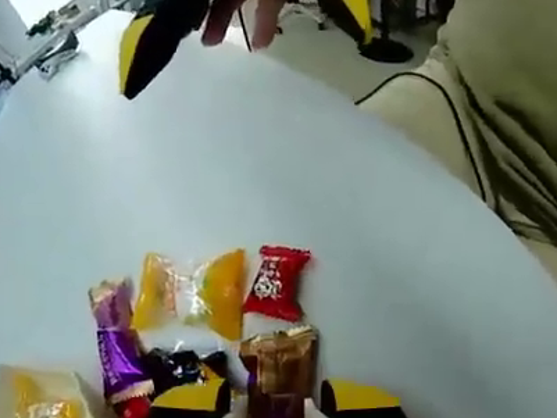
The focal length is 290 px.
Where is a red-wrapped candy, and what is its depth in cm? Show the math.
Location: (277, 278)
Edge pixels: (272, 317), (286, 247)
Apparent span = √((286 - 272)² + (317 - 247)²) = 71 px
Real span ≈ 4.0 cm
Distance from the camera = focal length × real span / apparent span = 290 × 4.0 / 71 = 16.3 cm
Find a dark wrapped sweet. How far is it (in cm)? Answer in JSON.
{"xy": [175, 367], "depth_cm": 15.3}
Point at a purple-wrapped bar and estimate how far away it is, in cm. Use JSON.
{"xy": [117, 353], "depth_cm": 15.3}
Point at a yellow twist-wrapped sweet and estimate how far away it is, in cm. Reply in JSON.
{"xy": [188, 292], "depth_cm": 15.9}
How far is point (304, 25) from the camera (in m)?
1.749
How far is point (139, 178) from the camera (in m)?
0.234
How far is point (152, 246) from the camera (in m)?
0.199
